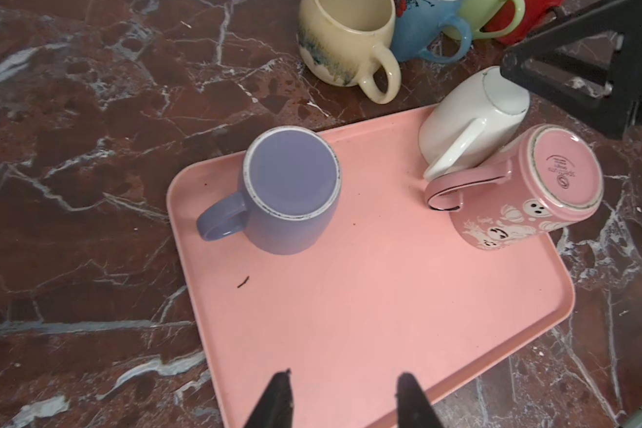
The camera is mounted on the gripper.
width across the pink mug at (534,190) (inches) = 3
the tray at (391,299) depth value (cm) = 33
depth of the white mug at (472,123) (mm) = 313
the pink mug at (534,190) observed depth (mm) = 268
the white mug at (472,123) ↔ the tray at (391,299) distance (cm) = 18
